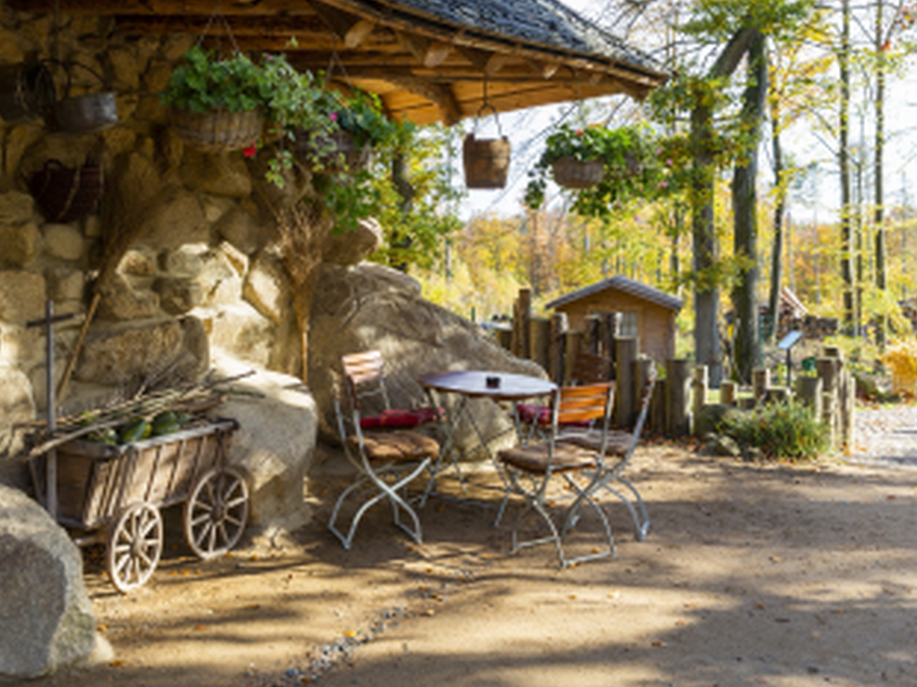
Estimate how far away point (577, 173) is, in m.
6.34
